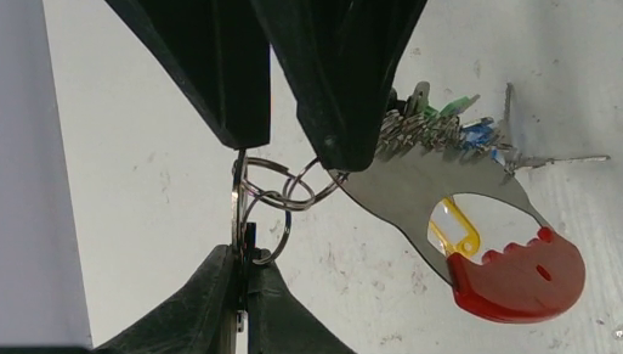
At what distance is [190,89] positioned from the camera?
0.144 meters

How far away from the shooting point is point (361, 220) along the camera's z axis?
405 mm

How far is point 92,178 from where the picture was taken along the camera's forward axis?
642mm

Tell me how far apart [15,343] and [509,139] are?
2.021 ft

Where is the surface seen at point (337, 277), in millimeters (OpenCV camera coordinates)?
(19, 80, 419)

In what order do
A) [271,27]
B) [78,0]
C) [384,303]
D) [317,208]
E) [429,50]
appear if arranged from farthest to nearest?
[78,0] > [317,208] > [384,303] > [429,50] > [271,27]

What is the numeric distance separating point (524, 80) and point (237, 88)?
0.769ft

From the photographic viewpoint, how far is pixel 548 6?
1.056 ft

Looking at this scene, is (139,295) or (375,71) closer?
(375,71)

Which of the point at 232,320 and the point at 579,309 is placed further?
the point at 579,309

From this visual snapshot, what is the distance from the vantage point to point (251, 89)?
159 mm

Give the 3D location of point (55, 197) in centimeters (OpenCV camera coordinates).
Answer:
(-35.9, 2.8, 70.4)

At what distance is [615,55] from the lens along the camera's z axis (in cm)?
30.3

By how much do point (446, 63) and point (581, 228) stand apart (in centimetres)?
13.1

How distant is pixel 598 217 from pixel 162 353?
0.298 m

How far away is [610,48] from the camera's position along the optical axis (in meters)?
0.304

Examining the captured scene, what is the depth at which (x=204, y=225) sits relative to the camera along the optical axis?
516mm

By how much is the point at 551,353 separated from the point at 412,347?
93 millimetres

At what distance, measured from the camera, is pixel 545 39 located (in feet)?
1.062

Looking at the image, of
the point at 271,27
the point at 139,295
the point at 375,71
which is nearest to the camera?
the point at 271,27

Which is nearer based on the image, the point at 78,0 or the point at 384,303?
the point at 384,303

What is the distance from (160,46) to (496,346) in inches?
11.79

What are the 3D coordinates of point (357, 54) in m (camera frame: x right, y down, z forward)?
(0.010, -0.028, 0.124)
